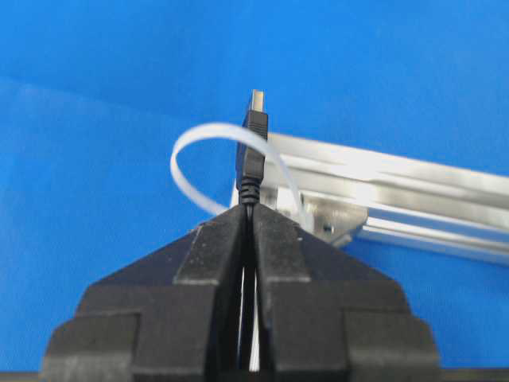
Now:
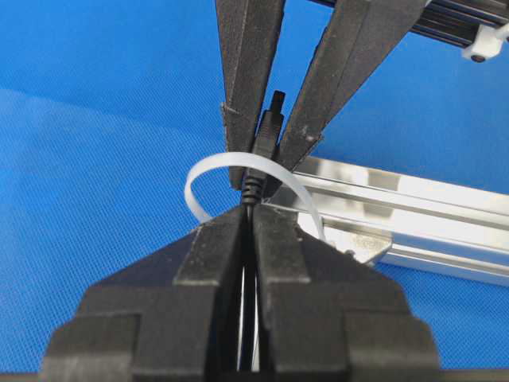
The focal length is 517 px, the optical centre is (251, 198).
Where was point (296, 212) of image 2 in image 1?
[276, 189]
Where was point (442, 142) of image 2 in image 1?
[418, 124]
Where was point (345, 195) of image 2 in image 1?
[322, 173]
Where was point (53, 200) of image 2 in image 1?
[47, 181]
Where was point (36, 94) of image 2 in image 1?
[29, 81]
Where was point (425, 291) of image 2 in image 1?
[399, 263]
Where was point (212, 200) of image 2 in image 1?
[198, 180]
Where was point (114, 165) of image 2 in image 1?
[104, 148]
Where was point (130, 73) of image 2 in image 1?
[120, 61]
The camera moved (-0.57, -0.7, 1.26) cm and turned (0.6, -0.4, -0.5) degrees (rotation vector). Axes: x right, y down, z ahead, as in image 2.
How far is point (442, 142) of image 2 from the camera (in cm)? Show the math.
Same point in image 1: (418, 124)
Lens distortion: small
Without the rotation = (418, 124) rotated by (-0.6, 0.4, 0.5) degrees = (422, 131)
Disparity in x = 422 - 442 = -20 px
Pixels from centre = 422 - 251 = 171 px
Depth = (focal length * move right - pixels from centre * move ahead) / disparity = (517 * (-0.57) - 171 * 1.26) / (-20) = (-294.69 - 215.46) / (-20) = -510.15 / (-20) = 25.5 cm
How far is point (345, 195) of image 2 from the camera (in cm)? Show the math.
Same point in image 1: (322, 173)
Lens distortion: small
Without the rotation = (322, 173) rotated by (-0.6, 0.4, 0.5) degrees = (326, 179)
Disparity in x = 326 - 345 = -19 px
Pixels from centre = 326 - 251 = 75 px
Depth = (focal length * move right - pixels from centre * move ahead) / disparity = (517 * (-0.57) - 75 * 1.26) / (-19) = (-294.69 - 94.5) / (-19) = -389.19 / (-19) = 20.5 cm
